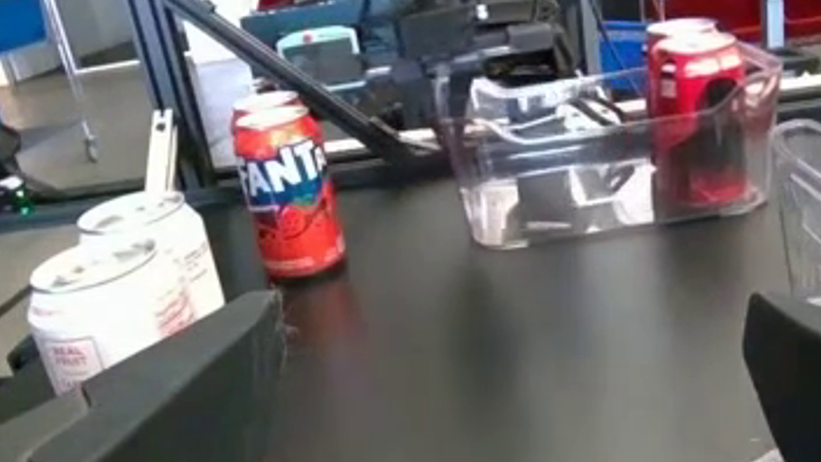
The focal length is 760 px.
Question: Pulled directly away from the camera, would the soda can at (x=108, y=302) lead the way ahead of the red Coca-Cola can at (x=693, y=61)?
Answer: No

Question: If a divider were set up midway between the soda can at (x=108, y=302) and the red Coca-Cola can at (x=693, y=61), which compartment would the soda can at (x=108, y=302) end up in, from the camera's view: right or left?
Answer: Left

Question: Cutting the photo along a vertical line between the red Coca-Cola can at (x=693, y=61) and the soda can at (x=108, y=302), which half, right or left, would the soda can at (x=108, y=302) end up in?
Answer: Left

